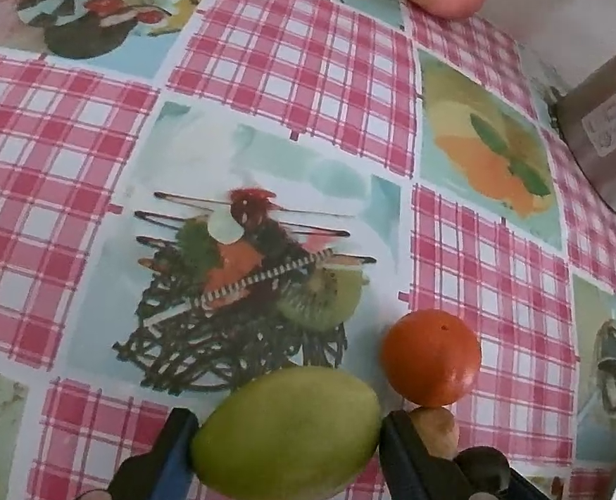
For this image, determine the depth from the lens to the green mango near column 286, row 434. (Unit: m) 0.099 m
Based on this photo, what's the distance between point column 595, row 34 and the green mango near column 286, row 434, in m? 0.469 m
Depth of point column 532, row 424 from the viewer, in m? 0.180 m
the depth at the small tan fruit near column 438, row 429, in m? 0.136 m
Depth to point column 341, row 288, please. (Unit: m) 0.167 m
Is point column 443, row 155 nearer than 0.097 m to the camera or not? No
